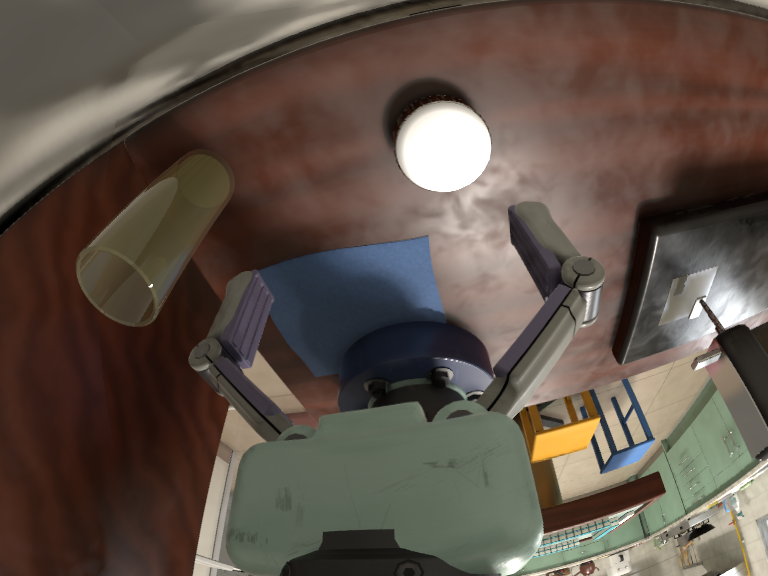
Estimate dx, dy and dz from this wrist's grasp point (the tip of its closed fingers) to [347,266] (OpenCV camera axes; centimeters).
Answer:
(-3.0, -0.5, 17.6)

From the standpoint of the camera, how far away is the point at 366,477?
52 mm

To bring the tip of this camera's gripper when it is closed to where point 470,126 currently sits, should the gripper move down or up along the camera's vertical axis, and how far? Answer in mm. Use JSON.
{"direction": "up", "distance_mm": 89}

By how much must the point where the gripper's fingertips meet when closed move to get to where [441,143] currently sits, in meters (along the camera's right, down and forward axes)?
(0.037, -0.079, 0.088)

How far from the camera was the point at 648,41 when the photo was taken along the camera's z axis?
6.81 inches

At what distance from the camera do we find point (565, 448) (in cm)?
125.5

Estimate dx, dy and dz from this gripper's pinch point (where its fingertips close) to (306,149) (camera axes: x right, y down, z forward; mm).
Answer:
(-54, -85, 110)

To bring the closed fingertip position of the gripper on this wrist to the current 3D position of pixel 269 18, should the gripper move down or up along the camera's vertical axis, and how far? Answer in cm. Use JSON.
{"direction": "up", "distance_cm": 7.9}

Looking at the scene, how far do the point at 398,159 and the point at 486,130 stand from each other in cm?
6.0

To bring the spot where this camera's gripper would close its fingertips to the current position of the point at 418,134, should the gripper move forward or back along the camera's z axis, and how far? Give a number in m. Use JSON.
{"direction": "forward", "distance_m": 0.084}

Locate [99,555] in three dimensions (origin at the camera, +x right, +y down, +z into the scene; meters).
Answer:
(-0.209, 0.196, 0.156)

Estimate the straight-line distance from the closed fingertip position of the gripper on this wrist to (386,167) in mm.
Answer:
141

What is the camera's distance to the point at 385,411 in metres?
0.065

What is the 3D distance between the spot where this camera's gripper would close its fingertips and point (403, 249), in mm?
167

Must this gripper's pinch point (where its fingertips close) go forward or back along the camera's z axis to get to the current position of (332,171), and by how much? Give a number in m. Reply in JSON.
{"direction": "forward", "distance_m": 0.122}

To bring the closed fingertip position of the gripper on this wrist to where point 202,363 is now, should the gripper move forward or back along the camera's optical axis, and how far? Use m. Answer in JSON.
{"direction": "back", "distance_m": 0.031}

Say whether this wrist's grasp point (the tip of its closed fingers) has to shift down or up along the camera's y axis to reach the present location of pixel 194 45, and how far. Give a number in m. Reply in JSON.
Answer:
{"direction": "up", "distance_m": 0.061}

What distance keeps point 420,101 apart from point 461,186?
0.064 meters

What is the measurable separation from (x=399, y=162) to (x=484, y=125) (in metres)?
0.060

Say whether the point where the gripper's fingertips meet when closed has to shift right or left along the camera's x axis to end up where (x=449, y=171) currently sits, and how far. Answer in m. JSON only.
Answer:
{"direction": "right", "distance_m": 0.044}
